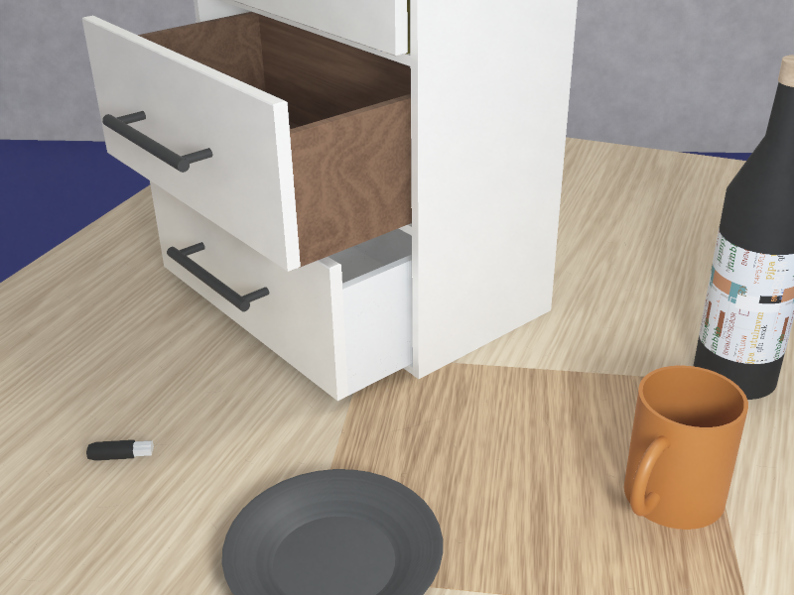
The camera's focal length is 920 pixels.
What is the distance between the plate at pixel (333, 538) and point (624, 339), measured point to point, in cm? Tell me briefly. Looks like 38.6 cm.
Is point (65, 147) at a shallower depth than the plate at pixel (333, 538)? Nope.
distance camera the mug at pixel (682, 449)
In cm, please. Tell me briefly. Around 66.4 cm.
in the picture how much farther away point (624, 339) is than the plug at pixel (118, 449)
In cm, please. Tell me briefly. Around 14.9 cm, I think.
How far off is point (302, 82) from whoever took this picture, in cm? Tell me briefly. Roughly 96.2 cm from the viewpoint.
